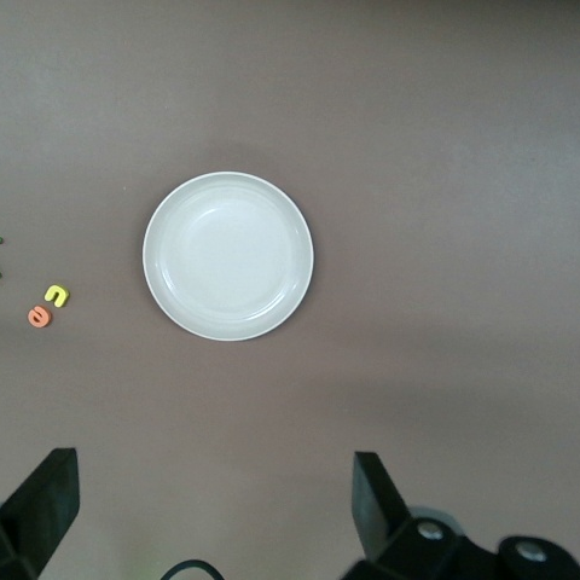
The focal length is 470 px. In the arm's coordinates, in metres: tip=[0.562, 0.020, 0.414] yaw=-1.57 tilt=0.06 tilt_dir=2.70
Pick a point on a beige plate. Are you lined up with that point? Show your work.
Beige plate: at (227, 254)
Spot straight below the gripper: (247, 283)
Error right in the image ~ -0.023 m
Error up in the image ~ 0.036 m
Image right, in the arm's axes = (cos(yaw), sin(yaw)) = (cos(-1.57), sin(-1.57)) = (0.001, -1.000)
Image up, in the arm's axes = (-sin(yaw), cos(yaw)) = (1.000, 0.001)
Move = error right * image right + error up * image up = -0.023 * (0.001, -1.000) + 0.036 * (1.000, 0.001) = (0.036, 0.023) m
Target = tip + move = (0.562, 0.020) + (0.036, 0.023) = (0.598, 0.043) m
Distance to move = sqrt(0.036**2 + 0.023**2) = 0.043 m
Lined up (within 0.02 m)? 0.043 >= 0.02, so no
